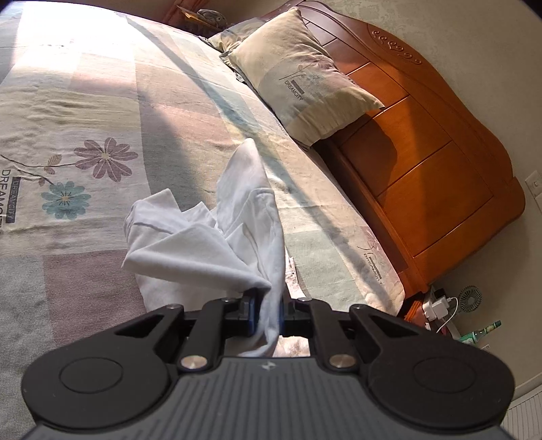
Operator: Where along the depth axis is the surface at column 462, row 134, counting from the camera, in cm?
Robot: I'd estimate 70.3 cm.
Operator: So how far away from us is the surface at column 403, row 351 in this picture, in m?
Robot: The camera is 0.056 m from the surface at column 403, row 351.
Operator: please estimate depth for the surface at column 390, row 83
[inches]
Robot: Somewhere near 33.8 in.
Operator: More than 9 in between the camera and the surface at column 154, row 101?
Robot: yes
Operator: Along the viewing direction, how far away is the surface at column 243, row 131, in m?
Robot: Around 0.670 m.
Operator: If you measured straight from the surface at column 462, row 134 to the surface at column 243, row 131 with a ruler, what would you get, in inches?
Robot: Roughly 32.2 in.
